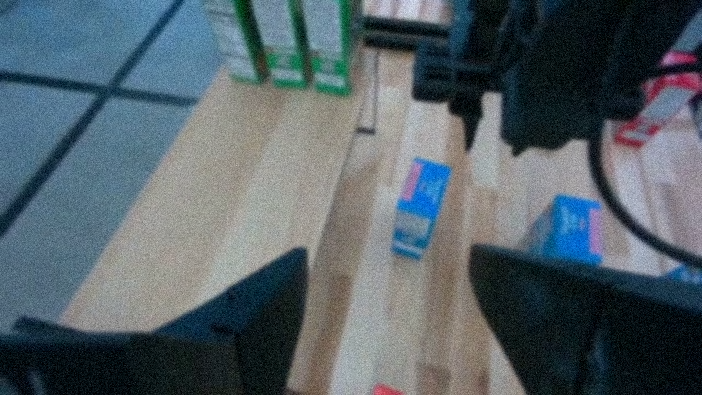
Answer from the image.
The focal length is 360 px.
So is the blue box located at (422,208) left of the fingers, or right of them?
Right.
